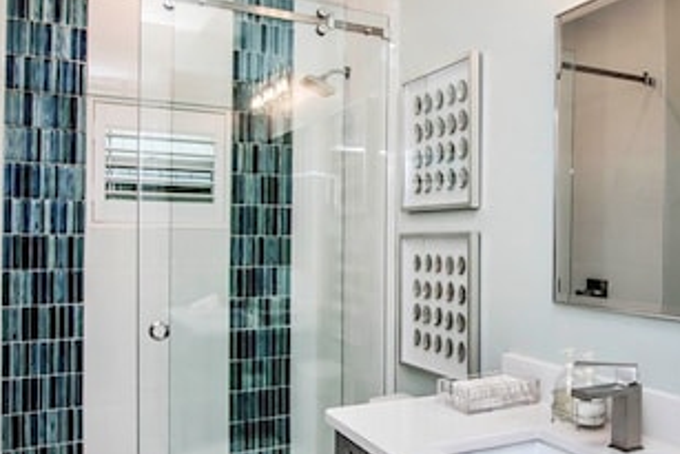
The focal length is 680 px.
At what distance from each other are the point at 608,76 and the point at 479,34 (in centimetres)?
60

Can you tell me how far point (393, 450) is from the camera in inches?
52.4

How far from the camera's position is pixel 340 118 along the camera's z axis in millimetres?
2751

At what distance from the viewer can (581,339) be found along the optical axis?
1.60m

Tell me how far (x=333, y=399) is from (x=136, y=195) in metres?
1.19

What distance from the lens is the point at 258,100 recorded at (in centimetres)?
262

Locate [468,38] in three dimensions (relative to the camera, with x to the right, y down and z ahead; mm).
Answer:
(409, -590, 2118)

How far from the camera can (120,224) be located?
3.04 m

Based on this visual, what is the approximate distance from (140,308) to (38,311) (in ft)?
1.20

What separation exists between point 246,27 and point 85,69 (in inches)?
30.8

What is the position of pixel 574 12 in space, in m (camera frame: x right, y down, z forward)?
(0.59, -0.54, 1.64)

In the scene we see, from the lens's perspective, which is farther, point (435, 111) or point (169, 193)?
point (169, 193)

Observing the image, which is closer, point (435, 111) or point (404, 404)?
point (404, 404)

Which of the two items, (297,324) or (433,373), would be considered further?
(297,324)

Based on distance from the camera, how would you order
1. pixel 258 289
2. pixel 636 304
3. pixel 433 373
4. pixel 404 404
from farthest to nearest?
pixel 258 289 > pixel 433 373 > pixel 404 404 > pixel 636 304

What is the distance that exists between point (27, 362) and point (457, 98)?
6.56 ft

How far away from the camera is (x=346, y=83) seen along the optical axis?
2.74 meters

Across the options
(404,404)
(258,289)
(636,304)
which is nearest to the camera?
(636,304)

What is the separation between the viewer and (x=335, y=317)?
2.75 metres

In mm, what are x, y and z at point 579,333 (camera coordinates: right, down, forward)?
(595, 265, 1610)

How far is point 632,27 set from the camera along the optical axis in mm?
1467

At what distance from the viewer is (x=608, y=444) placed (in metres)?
1.34

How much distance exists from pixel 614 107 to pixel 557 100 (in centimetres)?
19
